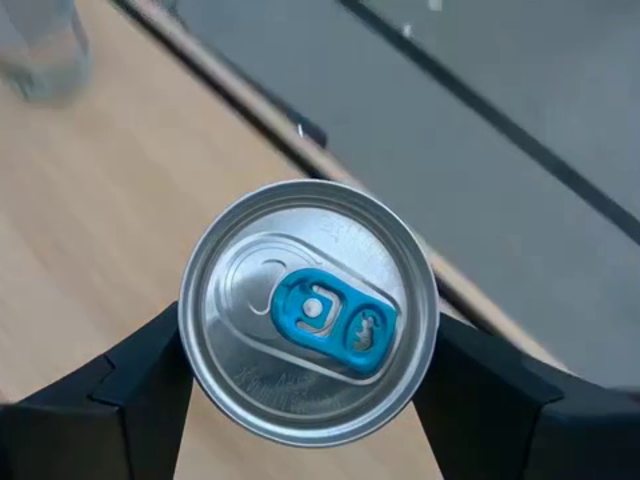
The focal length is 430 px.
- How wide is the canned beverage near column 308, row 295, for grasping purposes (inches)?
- 2.1 inches or so.
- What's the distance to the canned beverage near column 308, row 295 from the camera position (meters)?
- 0.088 meters or so.
